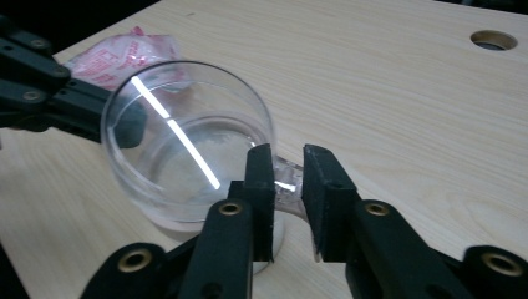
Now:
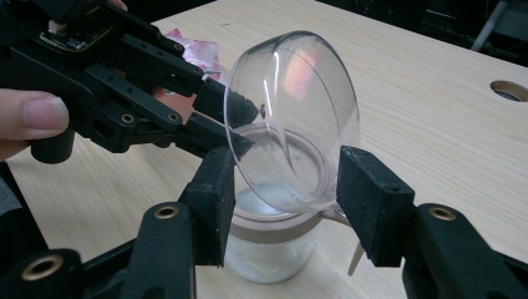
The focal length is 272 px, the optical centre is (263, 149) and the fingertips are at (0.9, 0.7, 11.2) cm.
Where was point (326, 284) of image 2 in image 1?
[299, 272]
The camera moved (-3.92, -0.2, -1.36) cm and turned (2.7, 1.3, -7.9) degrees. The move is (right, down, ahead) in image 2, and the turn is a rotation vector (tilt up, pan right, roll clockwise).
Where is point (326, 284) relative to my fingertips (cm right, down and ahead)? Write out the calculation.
In image 1: (299, 272)
Lens distortion: small
With the camera's turn undone = (299, 272) rotated by (-2.7, -1.3, 7.9) degrees = (275, 291)
Disparity in x = 275 - 326 = -51 px
Pixels from centre = 275 - 263 = 12 px
Depth = (focal length * move right - pixels from centre * move ahead) / disparity = (272 * (-3.92) - 12 * (-1.36)) / (-51) = (-1066.24 - (-16.32)) / (-51) = -1049.92 / (-51) = 20.6 cm
Right of the camera ≈ 4.8 cm
Down from the camera ≈ 10.4 cm
Offset = (right, down, depth) - fingertips = (4.8, 10.4, 20.6) - (0.9, 0.7, 11.2) = (3.9, 9.7, 9.4) cm
Would the fingertips close on that exact spot? no
